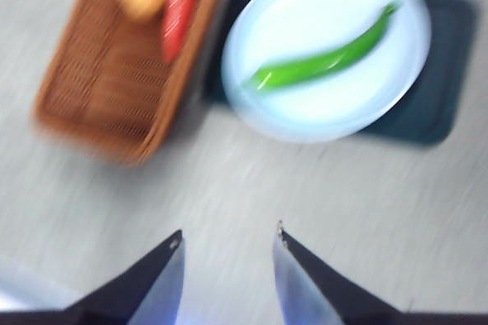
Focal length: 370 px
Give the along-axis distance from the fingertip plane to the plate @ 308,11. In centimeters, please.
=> 34.5 centimeters.
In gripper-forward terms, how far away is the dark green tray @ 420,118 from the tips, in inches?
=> 9.7 inches.
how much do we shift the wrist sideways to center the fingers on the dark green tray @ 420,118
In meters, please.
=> 0.182 meters to the right.
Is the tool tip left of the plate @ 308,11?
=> Yes.
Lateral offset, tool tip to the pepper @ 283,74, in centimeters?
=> 5.5 centimeters to the right.
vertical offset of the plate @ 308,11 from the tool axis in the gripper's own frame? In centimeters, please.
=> 8.3 centimeters up.
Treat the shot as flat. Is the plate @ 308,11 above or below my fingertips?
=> Above.
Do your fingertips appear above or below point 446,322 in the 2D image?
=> Above.
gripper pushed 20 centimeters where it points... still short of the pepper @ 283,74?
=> Yes.
